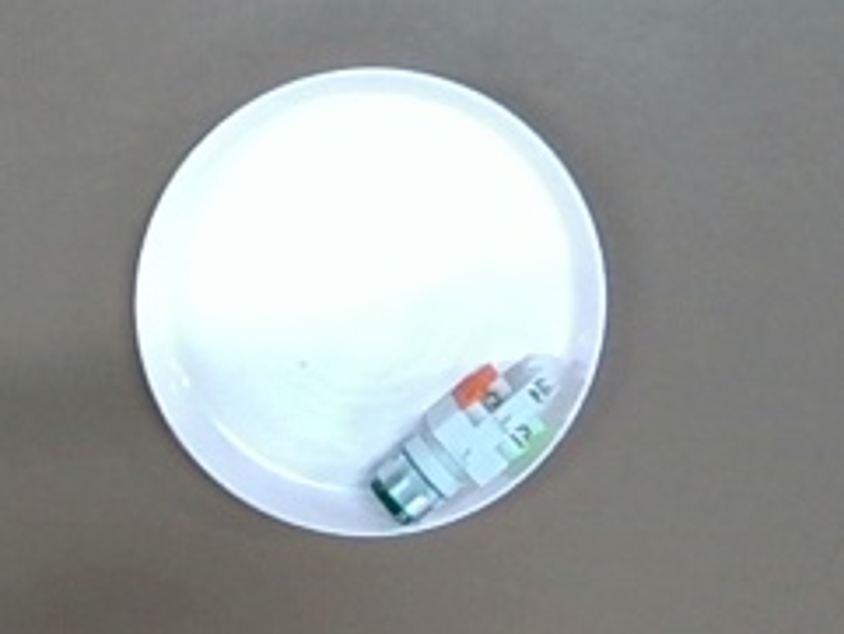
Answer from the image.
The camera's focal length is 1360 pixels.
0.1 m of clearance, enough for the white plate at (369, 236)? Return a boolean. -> false
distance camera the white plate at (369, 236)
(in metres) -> 0.54
